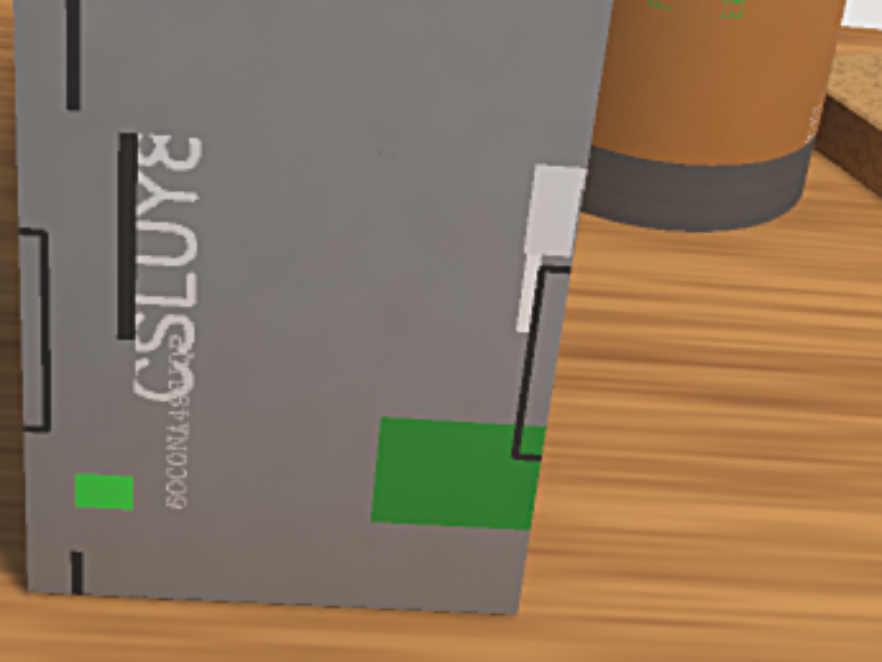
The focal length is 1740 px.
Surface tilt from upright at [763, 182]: 0°
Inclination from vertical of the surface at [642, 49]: 0°
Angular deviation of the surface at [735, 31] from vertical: 0°
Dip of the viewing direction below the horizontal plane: 31°
